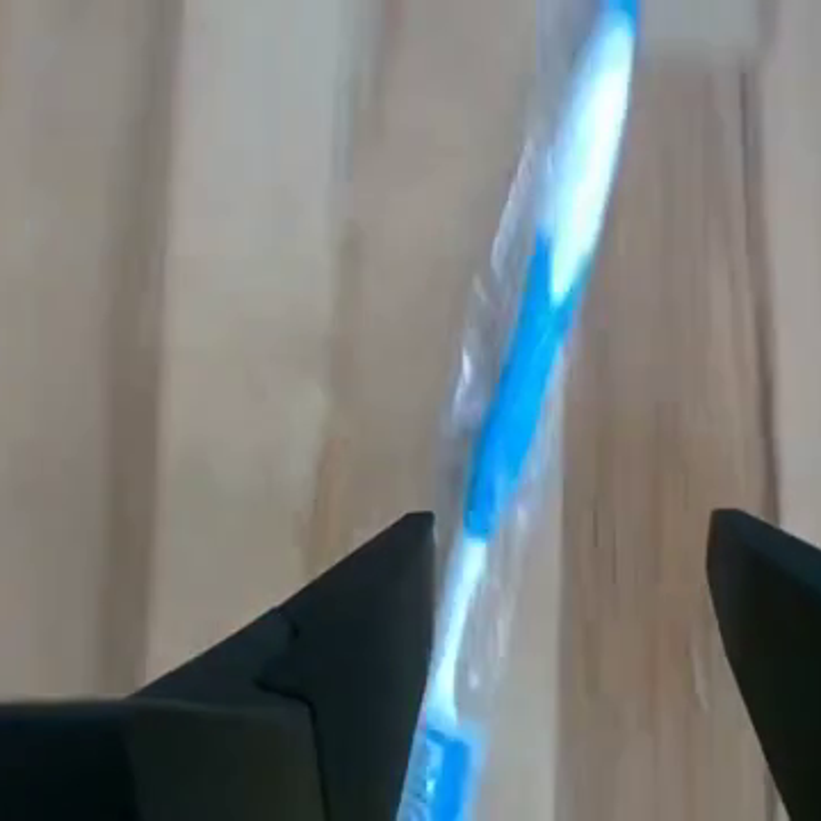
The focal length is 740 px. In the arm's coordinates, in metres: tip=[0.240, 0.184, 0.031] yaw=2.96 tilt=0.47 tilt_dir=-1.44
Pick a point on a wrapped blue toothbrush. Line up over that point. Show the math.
Wrapped blue toothbrush: pixel (534, 297)
Where the gripper would land: (596, 521)
Error right in the image ≈ -0.012 m
Error up in the image ≈ 0.045 m
Image right, in the arm's axes = (cos(yaw), sin(yaw)) = (cos(2.96), sin(2.96)) = (-0.984, 0.181)
Image up, in the arm's axes = (-sin(yaw), cos(yaw)) = (-0.181, -0.984)
Move = error right × image right + error up × image up = -0.012 × (-0.984, 0.181) + 0.045 × (-0.181, -0.984) = (0.004, -0.046) m
Target = tip + move = (0.240, 0.184) + (0.004, -0.046) = (0.244, 0.138) m
Length of the move = √(0.004² + (-0.046)²) = 0.046 m
Lined up already (within 0.02 m)? 0.046 ≥ 0.02, so no
